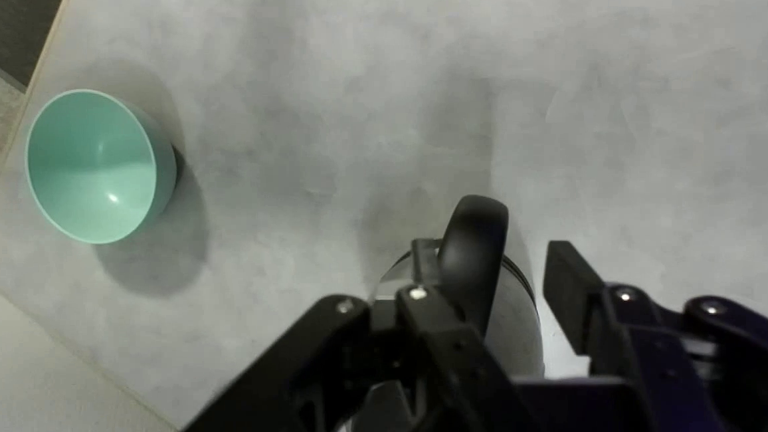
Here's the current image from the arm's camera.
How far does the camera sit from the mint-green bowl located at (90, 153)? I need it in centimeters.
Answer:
54 centimeters
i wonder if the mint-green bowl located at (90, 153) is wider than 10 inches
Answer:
No
